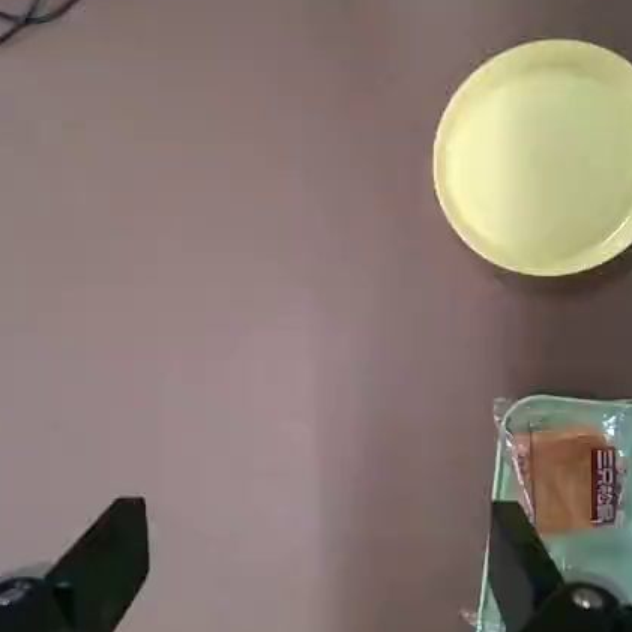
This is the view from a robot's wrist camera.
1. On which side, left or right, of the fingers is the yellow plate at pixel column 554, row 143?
right
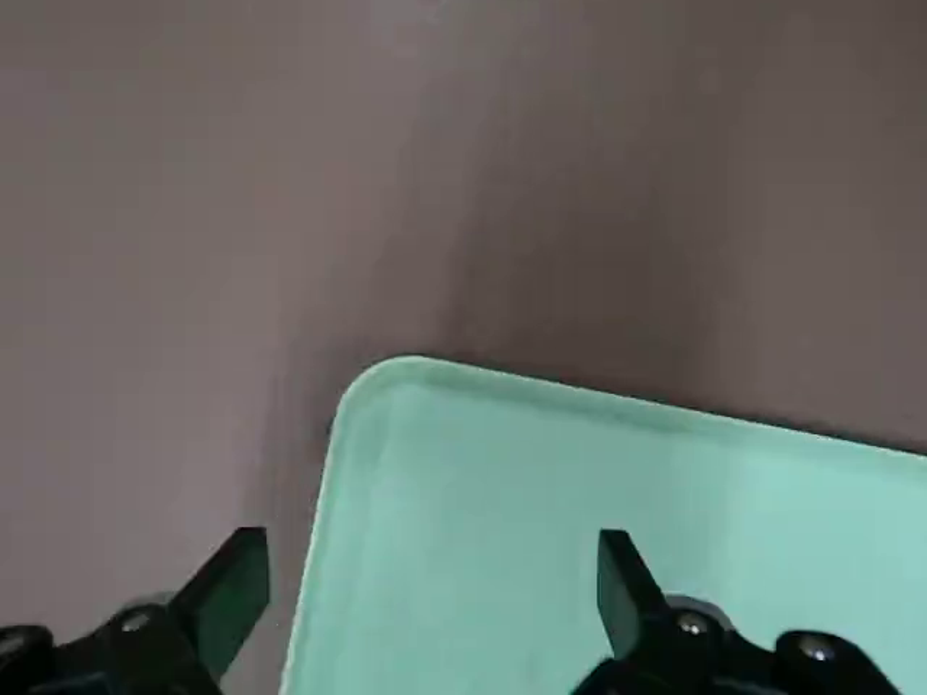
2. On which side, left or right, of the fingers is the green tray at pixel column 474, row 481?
right
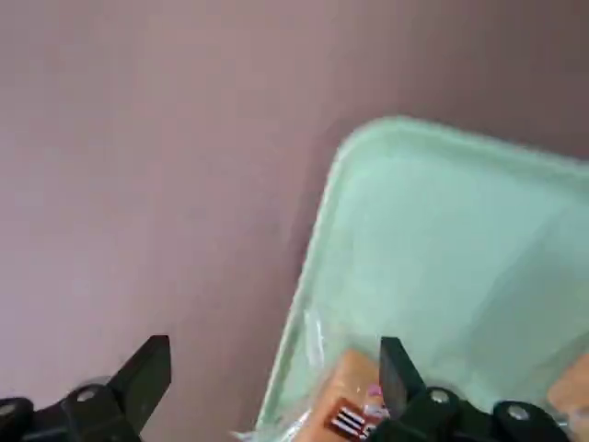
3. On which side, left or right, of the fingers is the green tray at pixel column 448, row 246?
right
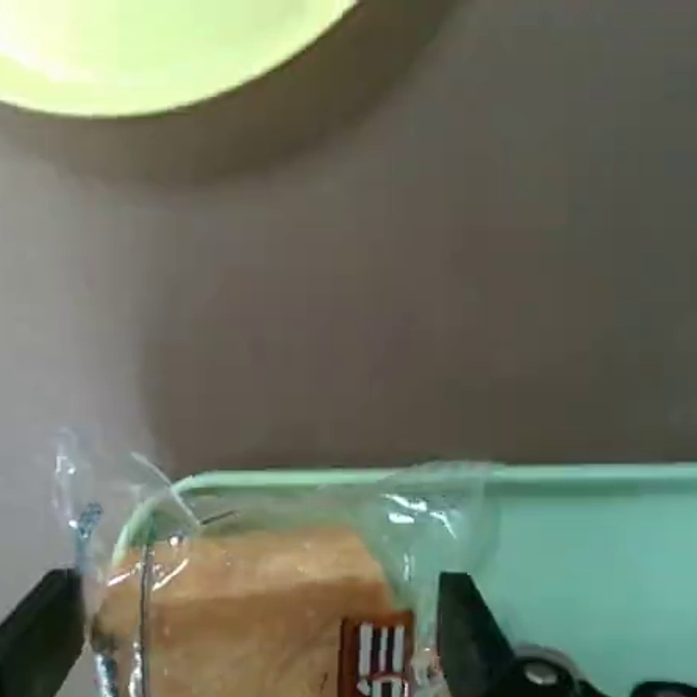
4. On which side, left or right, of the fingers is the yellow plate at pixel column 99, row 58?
left
